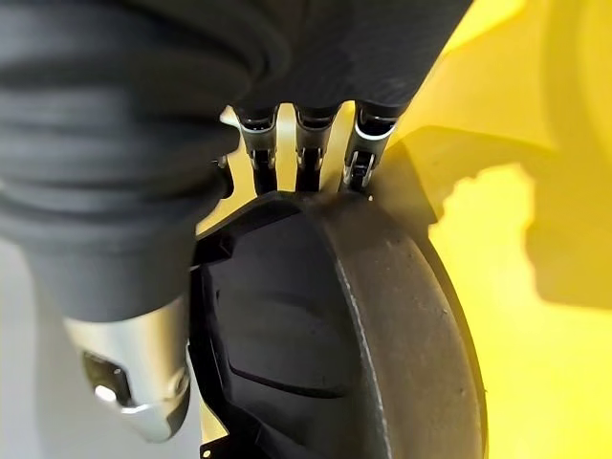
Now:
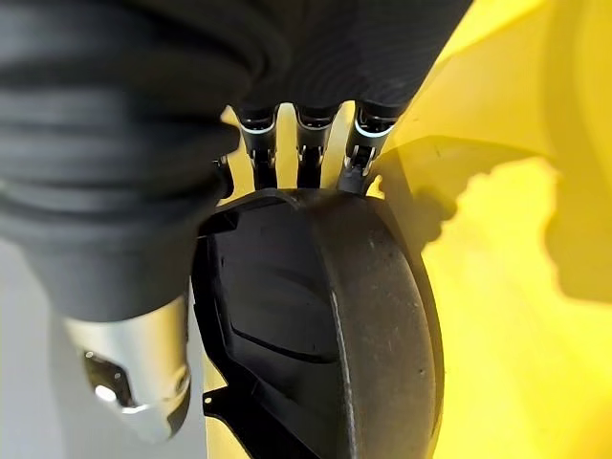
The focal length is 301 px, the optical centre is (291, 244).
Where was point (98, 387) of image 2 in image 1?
on the gripper
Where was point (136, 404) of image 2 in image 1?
on the gripper
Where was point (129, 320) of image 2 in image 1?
on the gripper
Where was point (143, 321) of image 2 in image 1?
on the gripper
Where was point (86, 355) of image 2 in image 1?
on the gripper
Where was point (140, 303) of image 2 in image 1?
on the gripper
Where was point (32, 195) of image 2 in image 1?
on the gripper
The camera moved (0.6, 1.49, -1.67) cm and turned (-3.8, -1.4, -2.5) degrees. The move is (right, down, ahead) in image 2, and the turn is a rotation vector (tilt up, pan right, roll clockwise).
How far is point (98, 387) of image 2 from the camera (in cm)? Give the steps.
Match in image 1: it moves with the camera, so can't triangulate
Estimated depth ≈ 7.4 cm
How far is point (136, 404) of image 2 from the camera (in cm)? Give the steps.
Match in image 1: it moves with the camera, so can't triangulate
Estimated depth ≈ 7.9 cm
